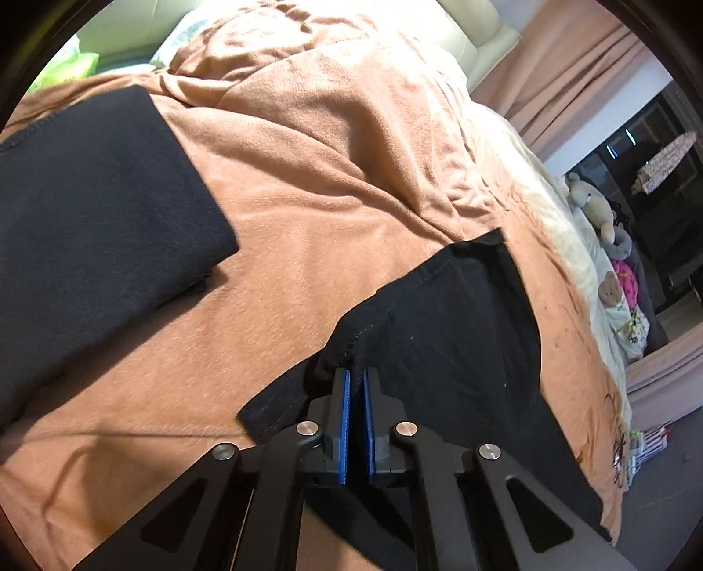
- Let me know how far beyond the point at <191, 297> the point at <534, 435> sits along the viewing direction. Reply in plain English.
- Around 0.095 m, I think.
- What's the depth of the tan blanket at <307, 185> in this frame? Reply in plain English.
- The camera is 0.210 m from the tan blanket at <307, 185>.
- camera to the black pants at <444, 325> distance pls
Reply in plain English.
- It's roughly 0.204 m from the lens.
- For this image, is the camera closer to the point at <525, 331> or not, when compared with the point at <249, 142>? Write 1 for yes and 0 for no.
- 0
